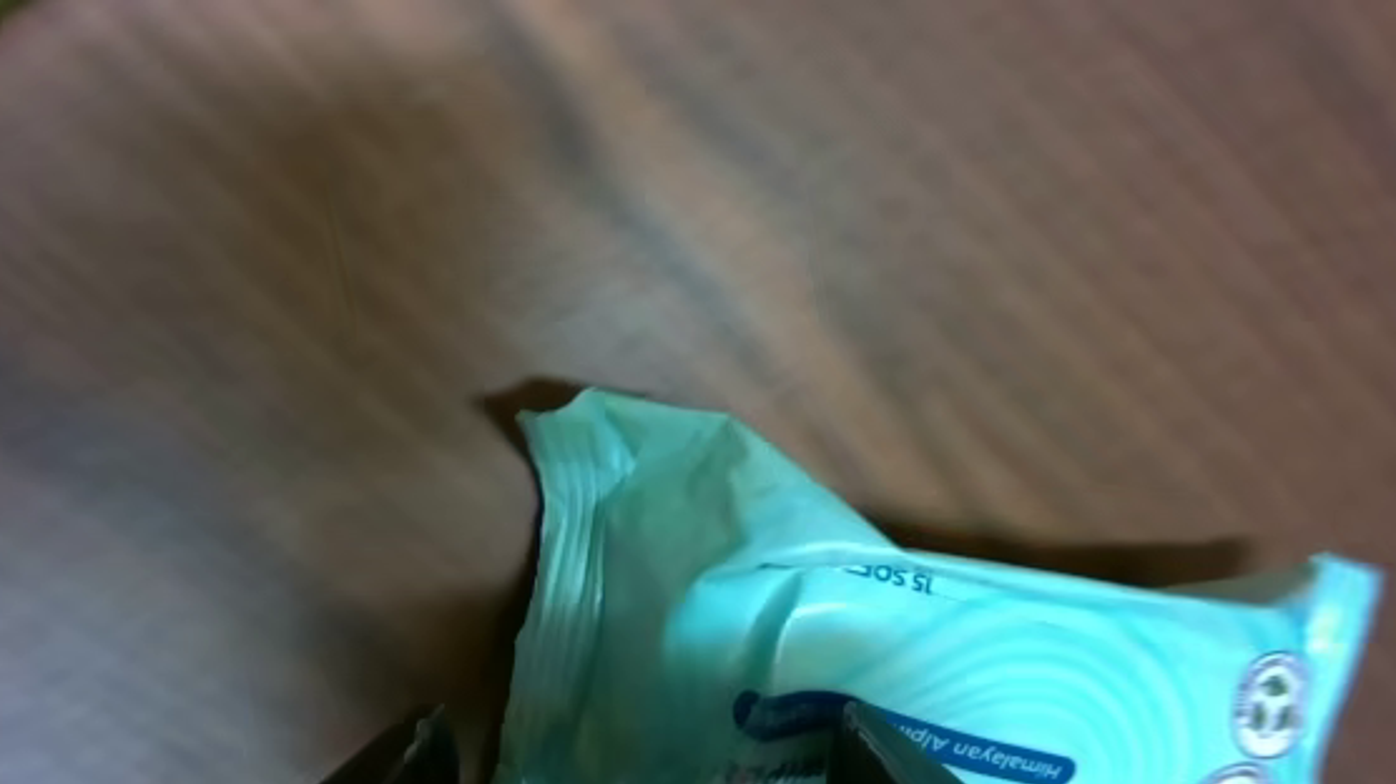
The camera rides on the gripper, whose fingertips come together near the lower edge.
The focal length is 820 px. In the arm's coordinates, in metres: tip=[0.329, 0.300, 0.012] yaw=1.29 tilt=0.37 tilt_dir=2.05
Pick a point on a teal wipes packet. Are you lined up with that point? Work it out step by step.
Teal wipes packet: at (847, 679)
Going straight down, the gripper lands at: (627, 729)
Offset right in the image ≈ 0.026 m
Offset up in the image ≈ 0.006 m
Image right, in the arm's axes = (cos(yaw), sin(yaw)) = (cos(1.29), sin(1.29)) = (0.277, 0.961)
Image up, in the arm's axes = (-sin(yaw), cos(yaw)) = (-0.961, 0.277)
Move = offset right * image right + offset up * image up = 0.026 * (0.277, 0.961) + 0.006 * (-0.961, 0.277) = (0.001, 0.027) m
Goal = tip + move = (0.329, 0.300) + (0.001, 0.027) = (0.330, 0.327) m
Distance to move = sqrt(0.001^2 + 0.027^2) = 0.027 m
Lined up (within 0.02 m)? 0.027 >= 0.02, so no
